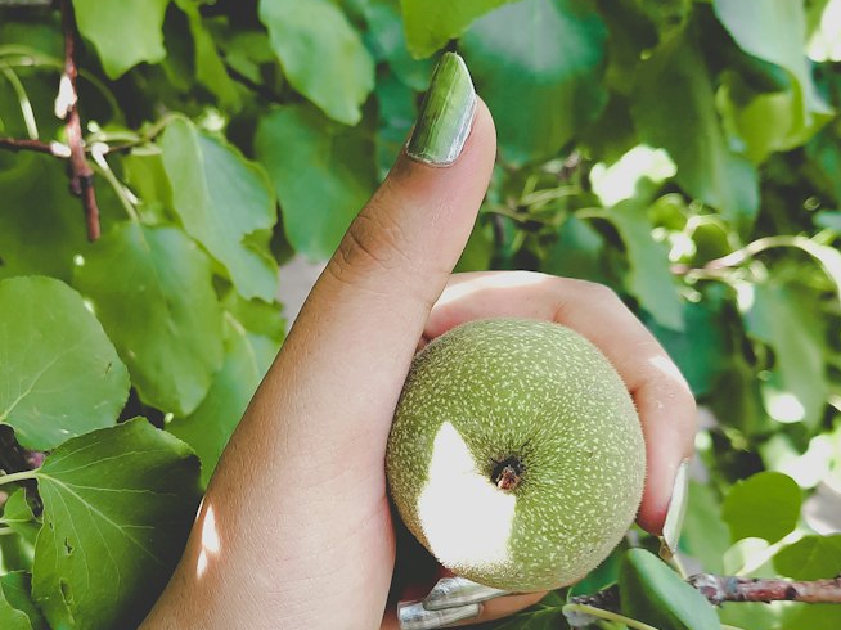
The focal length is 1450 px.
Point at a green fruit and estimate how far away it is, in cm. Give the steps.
Position in the image: (516, 453)
Opposite edges: (475, 322), (557, 584)
Apparent size = √((557 − 475)² + (584 − 322)²) = 275 px
Real size ≈ 4.7 cm
Depth = focal length × real size / apparent size = 1450 × 4.7 / 275 = 24.8 cm
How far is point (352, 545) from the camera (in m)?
0.264
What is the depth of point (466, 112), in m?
0.228
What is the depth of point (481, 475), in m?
0.248
